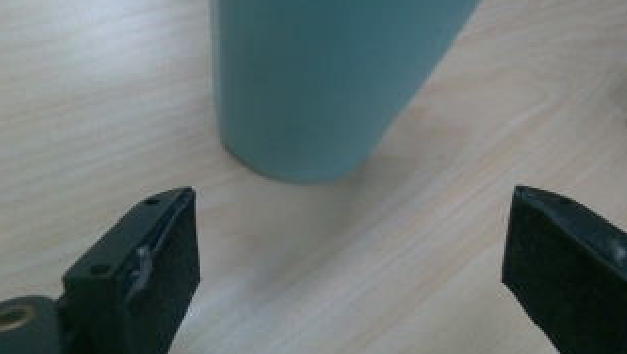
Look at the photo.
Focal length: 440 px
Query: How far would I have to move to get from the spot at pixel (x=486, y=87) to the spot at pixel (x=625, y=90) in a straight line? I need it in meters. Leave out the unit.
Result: 0.113
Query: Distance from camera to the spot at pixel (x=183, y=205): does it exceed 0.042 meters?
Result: Yep
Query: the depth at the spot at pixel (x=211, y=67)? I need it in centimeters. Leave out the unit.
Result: 19.8
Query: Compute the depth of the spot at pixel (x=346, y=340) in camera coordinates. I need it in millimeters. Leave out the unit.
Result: 142
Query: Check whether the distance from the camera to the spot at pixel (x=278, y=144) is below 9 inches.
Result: Yep
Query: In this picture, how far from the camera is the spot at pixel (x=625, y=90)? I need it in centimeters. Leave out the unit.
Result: 28.4
